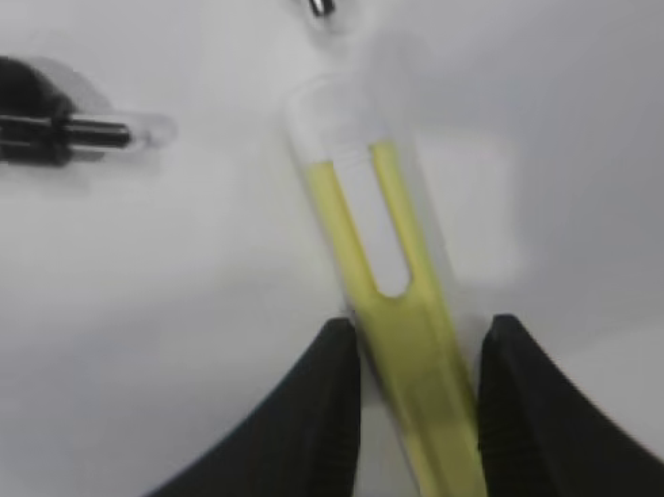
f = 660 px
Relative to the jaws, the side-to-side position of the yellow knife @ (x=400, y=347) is 0.3 centimeters to the left.
